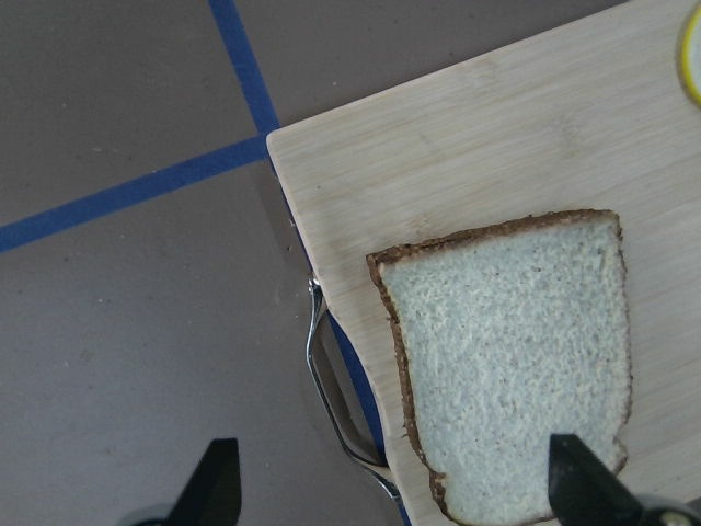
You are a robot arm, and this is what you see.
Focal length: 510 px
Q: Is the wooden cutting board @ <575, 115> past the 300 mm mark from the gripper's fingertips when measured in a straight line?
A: No.
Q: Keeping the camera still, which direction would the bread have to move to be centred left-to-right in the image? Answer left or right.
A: Left.
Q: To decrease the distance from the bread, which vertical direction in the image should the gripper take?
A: Up.
